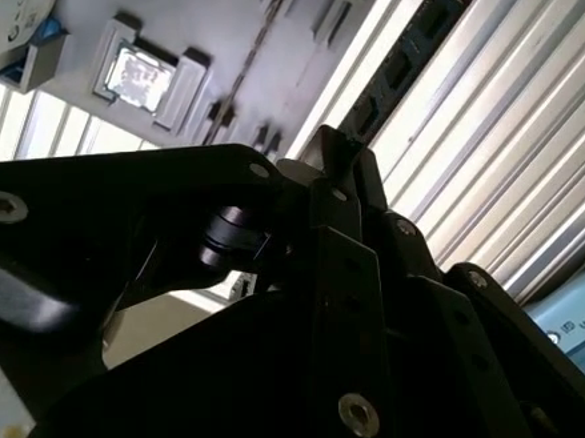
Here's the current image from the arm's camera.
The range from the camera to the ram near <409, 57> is 13.7 centimetres.
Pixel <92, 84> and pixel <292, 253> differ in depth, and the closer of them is pixel <292, 253>.
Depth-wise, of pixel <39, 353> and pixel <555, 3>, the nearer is pixel <39, 353>.
